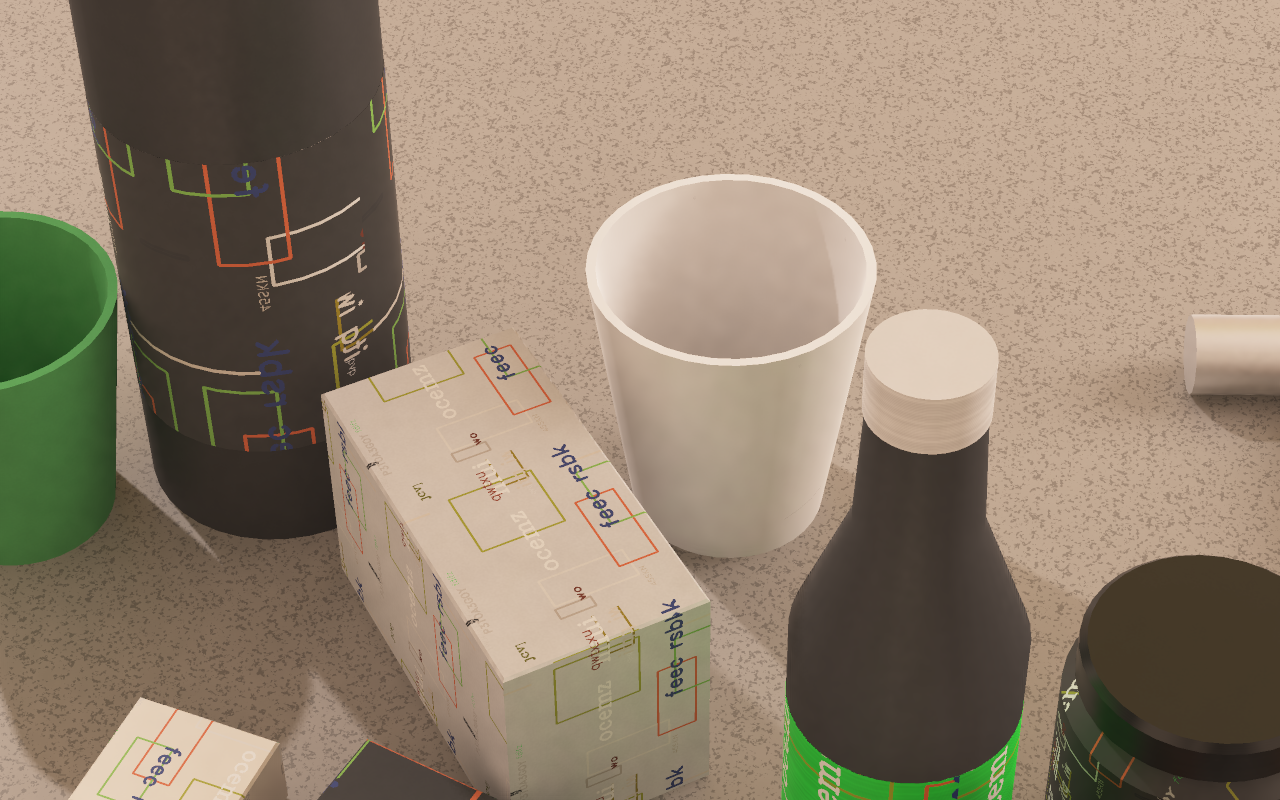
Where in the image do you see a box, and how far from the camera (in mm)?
(519, 579), 804 mm

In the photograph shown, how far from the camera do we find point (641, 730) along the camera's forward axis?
821mm

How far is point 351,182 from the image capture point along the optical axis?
84.3 cm

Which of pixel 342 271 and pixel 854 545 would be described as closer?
pixel 854 545

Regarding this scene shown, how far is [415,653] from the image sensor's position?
33.85 inches

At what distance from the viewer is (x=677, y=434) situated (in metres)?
0.871

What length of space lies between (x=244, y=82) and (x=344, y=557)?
176 mm

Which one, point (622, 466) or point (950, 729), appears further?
point (622, 466)

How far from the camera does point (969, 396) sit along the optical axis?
0.636 meters

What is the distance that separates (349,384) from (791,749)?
22.8 cm

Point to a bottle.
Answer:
[911,592]

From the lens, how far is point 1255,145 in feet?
3.488

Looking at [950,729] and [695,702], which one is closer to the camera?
[950,729]

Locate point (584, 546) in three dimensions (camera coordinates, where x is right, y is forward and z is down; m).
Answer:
(-0.016, 0.813, 0.042)

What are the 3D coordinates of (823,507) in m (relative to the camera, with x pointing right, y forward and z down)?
(0.060, 0.931, 0.035)

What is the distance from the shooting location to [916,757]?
27.42 inches

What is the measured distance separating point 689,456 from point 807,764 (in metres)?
0.177

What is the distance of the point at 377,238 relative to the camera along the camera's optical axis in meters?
0.868

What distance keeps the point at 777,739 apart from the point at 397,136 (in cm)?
32.0
